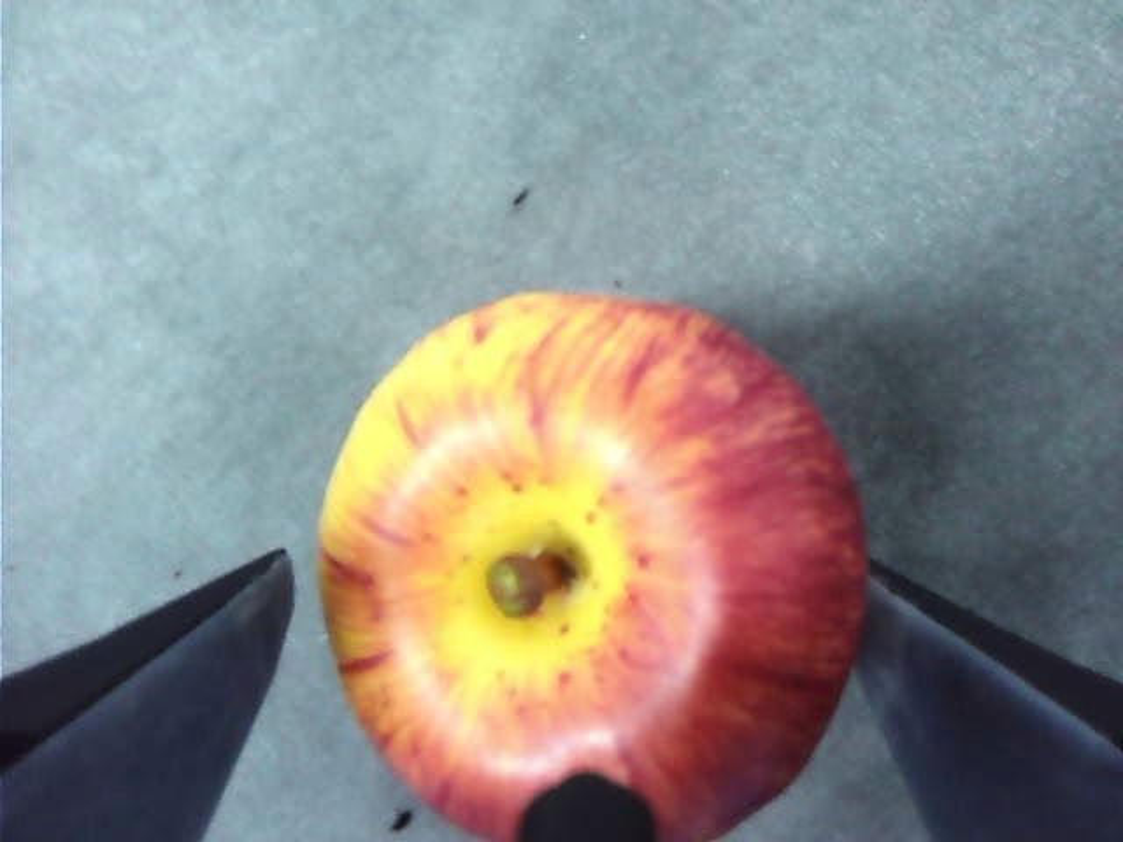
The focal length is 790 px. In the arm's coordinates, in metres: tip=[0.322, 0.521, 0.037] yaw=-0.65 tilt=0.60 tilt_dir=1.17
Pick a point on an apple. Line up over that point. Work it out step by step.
Apple: at (586, 562)
Where the gripper would land: (574, 571)
Offset right in the image: about 0.008 m
Offset up in the image: about 0.000 m
Image right, in the arm's axes = (cos(yaw), sin(yaw)) = (cos(-0.65), sin(-0.65)) = (0.796, -0.605)
Image up, in the arm's axes = (-sin(yaw), cos(yaw)) = (0.605, 0.796)
Move = offset right * image right + offset up * image up = 0.008 * (0.796, -0.605) + 0.000 * (0.605, 0.796) = (0.006, -0.005) m
Goal = tip + move = (0.322, 0.521) + (0.006, -0.005) = (0.328, 0.516) m
Distance to move = sqrt(0.006^2 + (-0.005)^2) = 0.008 m
Lined up already (within 0.02 m)? 0.008 < 0.02, so yes
